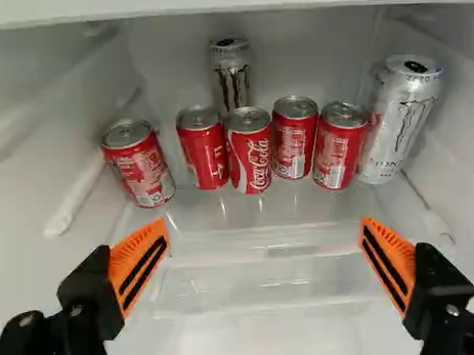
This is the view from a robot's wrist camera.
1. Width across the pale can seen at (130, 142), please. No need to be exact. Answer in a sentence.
The physical width of the pale can seen at (130, 142) comes out to 5 centimeters.
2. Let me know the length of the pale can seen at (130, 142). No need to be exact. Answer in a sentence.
At full length, the pale can seen at (130, 142) measures close to 11 centimeters.
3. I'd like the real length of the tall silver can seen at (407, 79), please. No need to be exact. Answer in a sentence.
Taking its longest dimension, the tall silver can seen at (407, 79) measures about 15 centimeters.
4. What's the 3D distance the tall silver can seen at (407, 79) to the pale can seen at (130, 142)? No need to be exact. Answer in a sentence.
The pale can seen at (130, 142) lies at a distance from the tall silver can seen at (407, 79) of about 29 centimeters.
